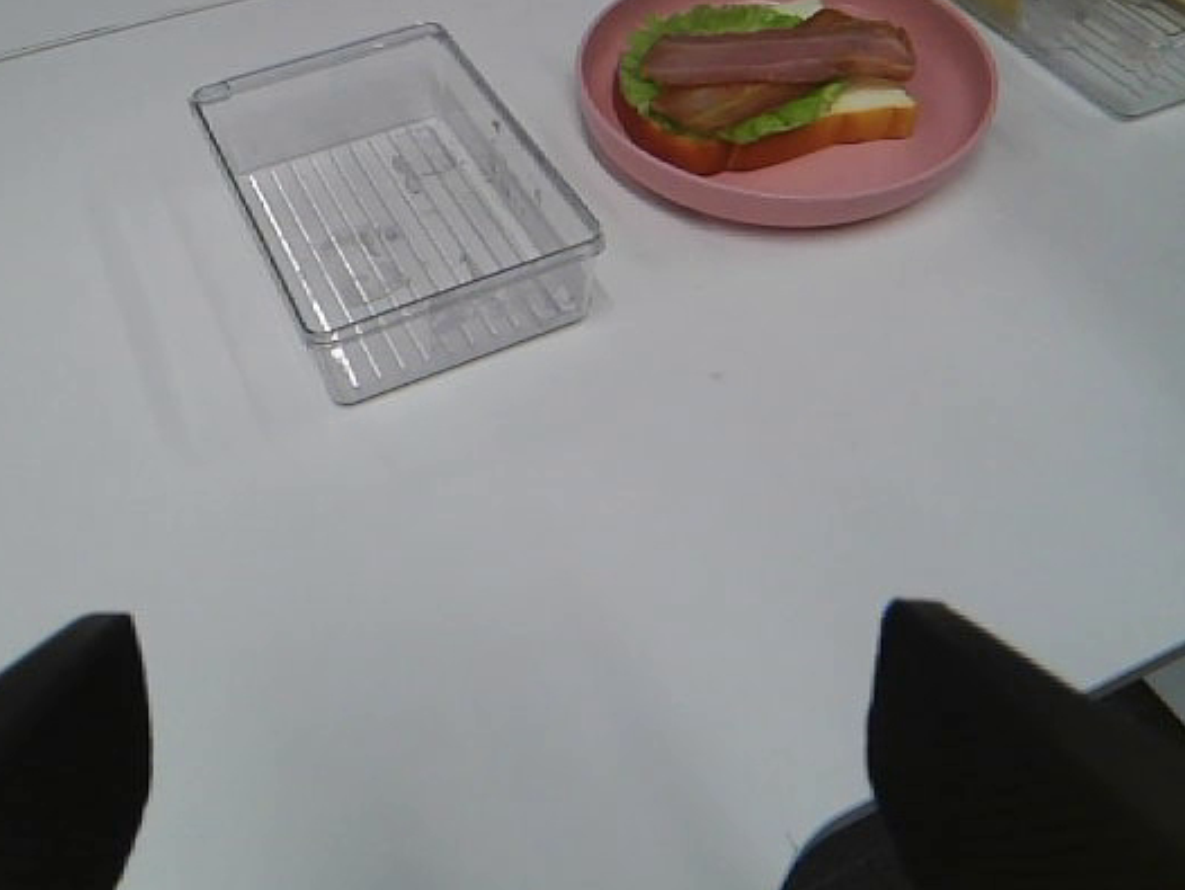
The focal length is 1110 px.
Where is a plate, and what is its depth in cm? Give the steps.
Location: (841, 183)
Edge pixels: (580, 92), (996, 92)
Apparent size = 996 - 580 = 416 px
Actual size: about 20.4 cm
Depth = focal length * actual size / apparent size = 1110 * 20.4 / 416 = 54.4 cm
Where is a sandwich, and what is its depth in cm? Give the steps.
Location: (746, 86)
Edge pixels: (615, 94), (905, 80)
Apparent size = sqrt((905 - 615)^2 + (94 - 80)^2) = 290 px
Actual size: about 14.7 cm
Depth = focal length * actual size / apparent size = 1110 * 14.7 / 290 = 56.3 cm
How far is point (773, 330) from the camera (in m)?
0.491
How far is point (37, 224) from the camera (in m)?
0.557
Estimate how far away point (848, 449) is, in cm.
44.6
